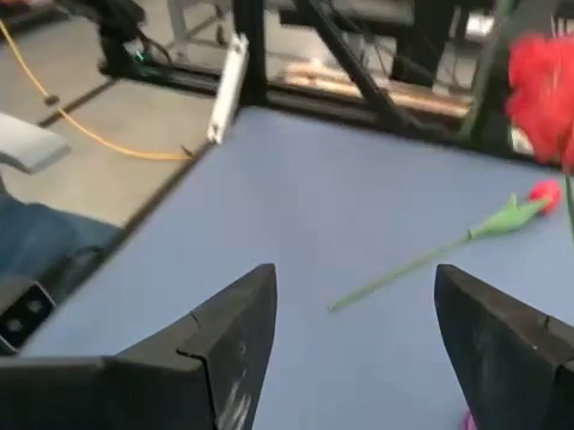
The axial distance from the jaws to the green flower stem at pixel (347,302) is 0.210 m.
